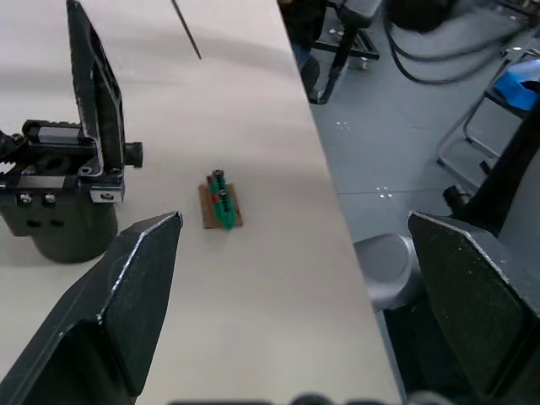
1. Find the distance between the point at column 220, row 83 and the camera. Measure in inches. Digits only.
14.3
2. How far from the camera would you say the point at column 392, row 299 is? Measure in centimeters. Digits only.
36.9
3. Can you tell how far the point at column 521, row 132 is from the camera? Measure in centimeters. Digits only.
51.2
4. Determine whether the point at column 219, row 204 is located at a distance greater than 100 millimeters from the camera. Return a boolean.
true
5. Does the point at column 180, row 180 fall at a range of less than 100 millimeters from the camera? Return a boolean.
false
